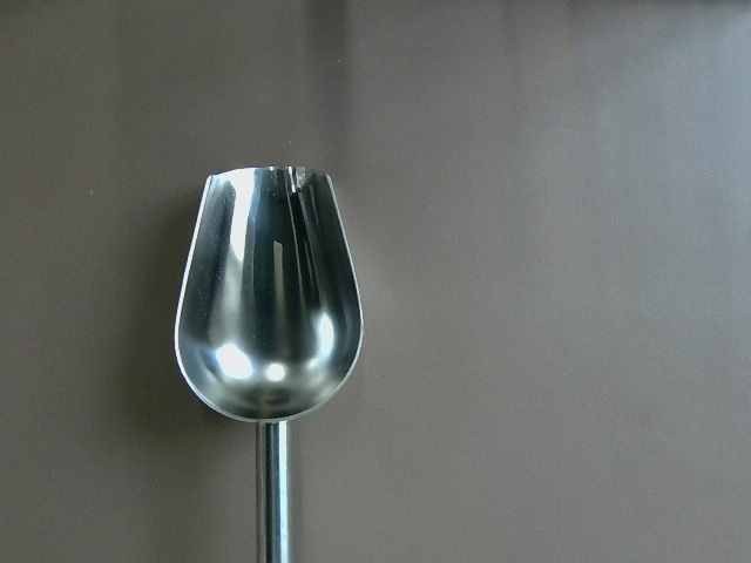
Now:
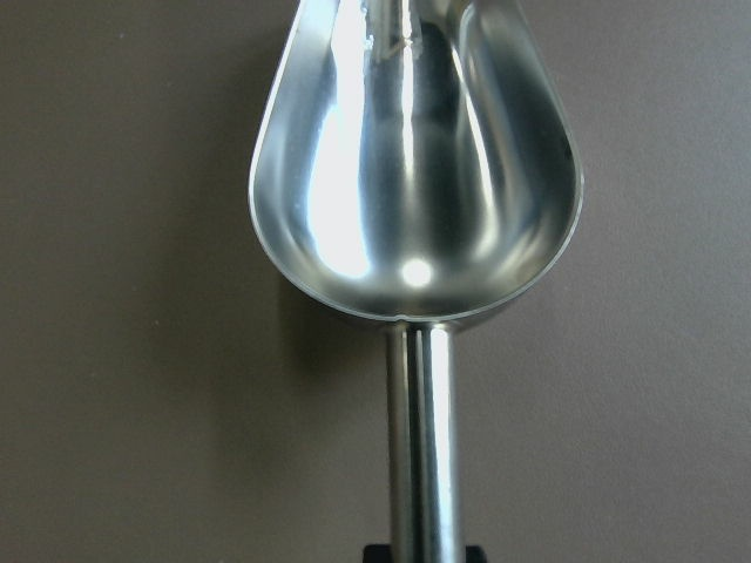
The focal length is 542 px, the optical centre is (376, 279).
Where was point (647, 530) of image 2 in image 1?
[410, 513]
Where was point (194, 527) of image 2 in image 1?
[148, 517]
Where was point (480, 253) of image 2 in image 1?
[310, 373]
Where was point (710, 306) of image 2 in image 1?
[458, 385]
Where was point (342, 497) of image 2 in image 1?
[236, 499]
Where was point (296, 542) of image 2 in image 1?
[210, 524]
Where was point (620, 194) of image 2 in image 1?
[412, 313]
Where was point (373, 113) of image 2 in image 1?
[251, 276]
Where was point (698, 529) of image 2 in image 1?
[438, 512]
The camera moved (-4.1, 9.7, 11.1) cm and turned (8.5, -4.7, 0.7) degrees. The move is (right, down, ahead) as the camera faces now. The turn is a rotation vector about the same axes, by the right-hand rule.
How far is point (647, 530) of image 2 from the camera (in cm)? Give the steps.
Same point in image 1: (410, 513)
Lens distortion: small
Without the rotation = (410, 513) rotated by (-8.5, 4.7, -0.7) degrees = (463, 618)
Disparity in x = 463 - 647 = -184 px
Pixels from centre = 463 - 376 = 87 px
Depth = (focal length * move right - pixels from centre * move ahead) / disparity = (542 * (-4.1) - 87 * 11.1) / (-184) = (-2222.2 - 965.7) / (-184) = -3187.9 / (-184) = 17.3 cm
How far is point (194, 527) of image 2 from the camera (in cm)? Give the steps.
Same point in image 1: (148, 517)
Lens distortion: small
Without the rotation = (148, 517) rotated by (-8.5, 4.7, -0.7) degrees = (186, 613)
Disparity in y = 613 - 527 = 86 px
Pixels from centre = 613 - 279 = 334 px
Depth = (focal length * move down - pixels from centre * move ahead) / disparity = (542 * 9.7 - 334 * 11.1) / 86 = (5257.4 - 3707.4) / 86 = 1550 / 86 = 18.0 cm
